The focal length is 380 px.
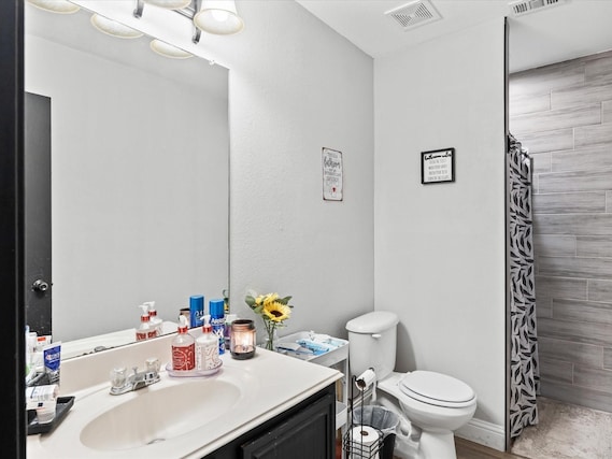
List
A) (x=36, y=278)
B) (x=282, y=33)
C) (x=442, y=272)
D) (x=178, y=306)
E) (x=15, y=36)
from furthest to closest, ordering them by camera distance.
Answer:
(x=442, y=272)
(x=282, y=33)
(x=178, y=306)
(x=36, y=278)
(x=15, y=36)

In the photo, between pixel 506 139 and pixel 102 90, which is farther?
pixel 506 139

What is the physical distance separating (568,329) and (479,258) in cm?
113

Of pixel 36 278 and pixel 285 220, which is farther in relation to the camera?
pixel 285 220

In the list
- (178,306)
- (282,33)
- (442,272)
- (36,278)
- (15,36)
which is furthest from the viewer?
(442,272)

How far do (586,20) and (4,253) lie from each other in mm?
3002

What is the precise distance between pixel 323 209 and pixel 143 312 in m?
1.20

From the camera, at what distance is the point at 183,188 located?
1578 millimetres

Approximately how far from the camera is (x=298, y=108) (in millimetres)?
2140

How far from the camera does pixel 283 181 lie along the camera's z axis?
2030 millimetres

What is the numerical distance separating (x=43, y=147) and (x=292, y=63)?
1.35 metres

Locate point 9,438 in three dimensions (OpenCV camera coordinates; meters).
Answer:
(-0.26, 0.19, 0.35)

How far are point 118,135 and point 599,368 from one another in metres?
3.32

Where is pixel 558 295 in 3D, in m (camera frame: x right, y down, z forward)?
(1.92, 0.50, 2.80)

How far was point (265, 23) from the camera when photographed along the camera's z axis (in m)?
1.94

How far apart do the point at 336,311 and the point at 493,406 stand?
1104mm

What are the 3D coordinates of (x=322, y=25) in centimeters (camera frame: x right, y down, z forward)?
(10, -125, 231)

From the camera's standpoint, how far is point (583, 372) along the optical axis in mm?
2692

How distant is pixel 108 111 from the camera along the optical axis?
1.34m

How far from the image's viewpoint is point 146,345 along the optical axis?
1409mm

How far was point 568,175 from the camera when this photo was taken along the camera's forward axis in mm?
2755

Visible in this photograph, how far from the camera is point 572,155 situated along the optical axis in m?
2.73

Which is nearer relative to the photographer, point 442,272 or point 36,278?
point 36,278
